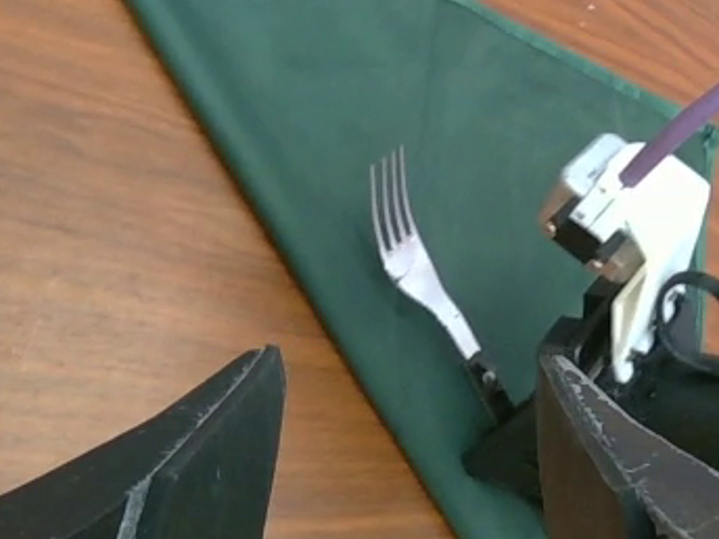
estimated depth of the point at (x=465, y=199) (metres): 0.42
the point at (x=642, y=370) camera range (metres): 0.29
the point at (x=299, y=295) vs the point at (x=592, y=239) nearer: point at (x=592, y=239)
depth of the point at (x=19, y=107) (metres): 0.30
